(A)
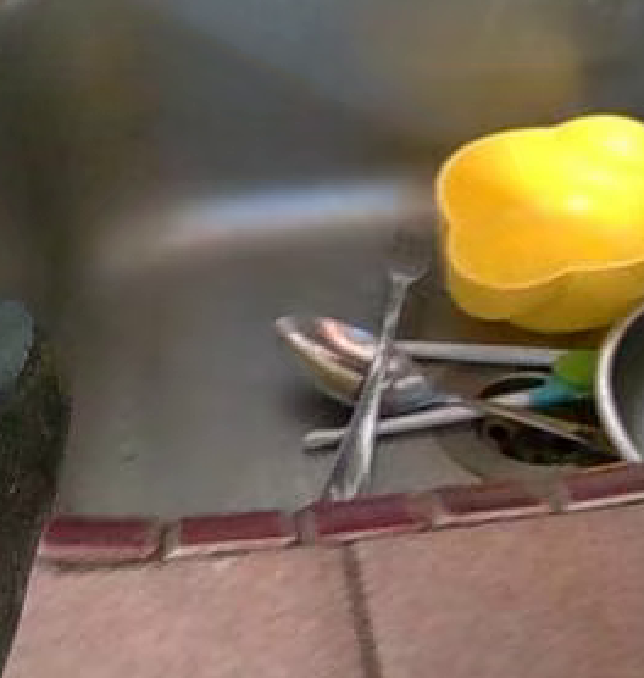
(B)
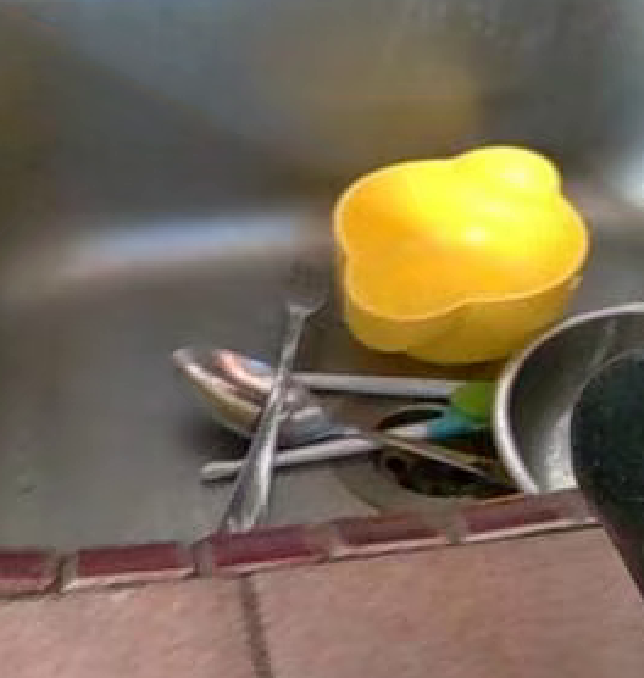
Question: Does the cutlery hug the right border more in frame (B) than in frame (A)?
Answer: no

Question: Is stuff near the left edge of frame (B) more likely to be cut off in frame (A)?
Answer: no

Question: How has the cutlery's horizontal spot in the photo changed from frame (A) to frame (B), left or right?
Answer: left

